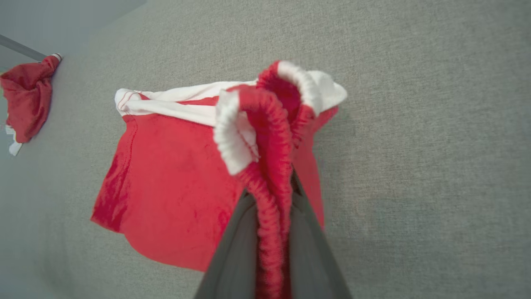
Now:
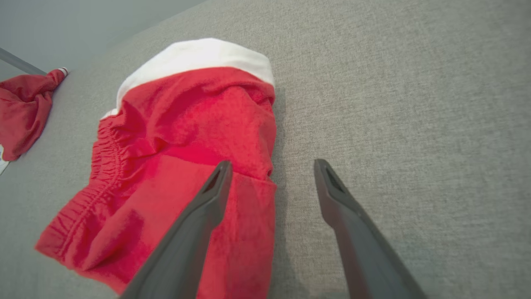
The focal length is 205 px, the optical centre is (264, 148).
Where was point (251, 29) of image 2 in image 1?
[215, 23]
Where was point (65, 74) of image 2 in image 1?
[59, 60]
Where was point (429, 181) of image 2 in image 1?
[330, 156]
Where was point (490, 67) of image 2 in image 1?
[392, 65]
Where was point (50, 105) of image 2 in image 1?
[51, 91]
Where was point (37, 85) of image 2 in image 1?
[36, 73]
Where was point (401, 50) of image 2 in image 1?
[328, 48]
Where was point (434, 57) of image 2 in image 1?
[351, 56]
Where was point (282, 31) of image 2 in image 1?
[240, 27]
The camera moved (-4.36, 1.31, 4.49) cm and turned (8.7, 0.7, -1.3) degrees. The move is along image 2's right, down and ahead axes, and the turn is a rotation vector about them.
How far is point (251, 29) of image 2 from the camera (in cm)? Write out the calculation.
Same point in image 1: (215, 23)
Lens distortion: small
Corrected for the turn = (215, 23) rotated by (-8.7, -0.7, 1.3) degrees = (218, 61)
Disparity in x = 218 - 251 = -33 px
Pixels from centre = 218 - 264 = -46 px
Depth = (focal length * move right - pixels from centre * move ahead) / disparity = (205 * (-4.36) - (-46) * 4.49) / (-33) = (-893.8 - (-206.54)) / (-33) = -687.26 / (-33) = 20.8 cm
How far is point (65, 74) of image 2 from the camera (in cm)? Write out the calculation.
Same point in image 1: (59, 60)
Lens distortion: too large to triangulate
Depth by eye: about 40.5 cm
